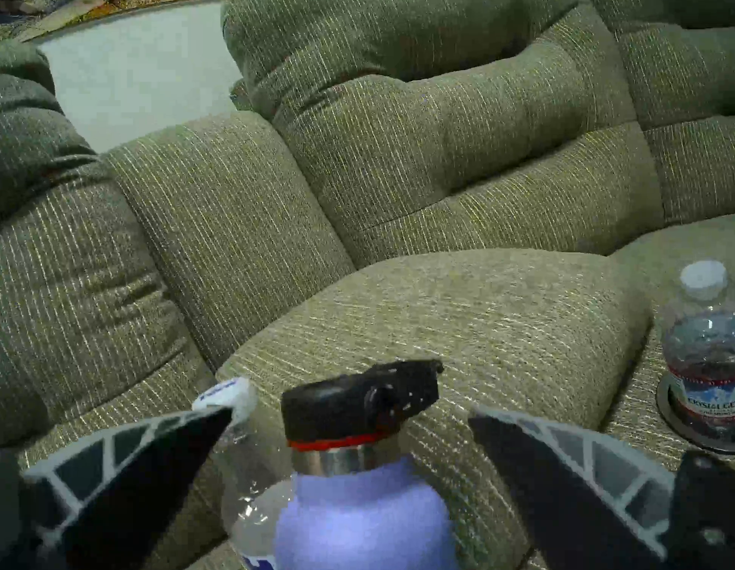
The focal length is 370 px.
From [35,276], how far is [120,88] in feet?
1.937

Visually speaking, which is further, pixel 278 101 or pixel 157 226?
pixel 278 101

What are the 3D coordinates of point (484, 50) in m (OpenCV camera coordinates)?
(0.217, -0.431, 0.656)

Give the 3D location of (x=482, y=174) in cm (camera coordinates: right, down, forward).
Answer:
(19.8, -19.0, 63.8)

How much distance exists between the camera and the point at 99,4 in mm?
634

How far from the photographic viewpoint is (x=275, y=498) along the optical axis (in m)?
0.187

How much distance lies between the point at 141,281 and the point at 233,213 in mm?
186

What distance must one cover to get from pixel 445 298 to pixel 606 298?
0.124 m

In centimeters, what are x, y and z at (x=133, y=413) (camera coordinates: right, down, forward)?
(-22.3, 12.0, 31.9)

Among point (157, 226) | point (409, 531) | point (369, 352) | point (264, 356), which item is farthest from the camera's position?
point (157, 226)

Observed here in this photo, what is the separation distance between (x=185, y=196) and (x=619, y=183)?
72.1cm

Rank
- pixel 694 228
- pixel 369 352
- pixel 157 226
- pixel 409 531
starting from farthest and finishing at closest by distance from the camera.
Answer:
1. pixel 694 228
2. pixel 157 226
3. pixel 369 352
4. pixel 409 531

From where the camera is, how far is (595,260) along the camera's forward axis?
0.319 m

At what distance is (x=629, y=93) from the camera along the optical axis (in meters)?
0.667

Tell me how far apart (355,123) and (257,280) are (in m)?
0.274

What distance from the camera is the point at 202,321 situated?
47.9cm

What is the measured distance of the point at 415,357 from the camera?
0.250m

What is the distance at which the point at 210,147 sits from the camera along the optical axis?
54.4 cm

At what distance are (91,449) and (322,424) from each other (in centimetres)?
7.7

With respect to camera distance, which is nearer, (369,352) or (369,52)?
(369,352)

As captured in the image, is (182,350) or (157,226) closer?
(182,350)

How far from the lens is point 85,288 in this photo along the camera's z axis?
13.02 inches

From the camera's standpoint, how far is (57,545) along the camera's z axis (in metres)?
0.046
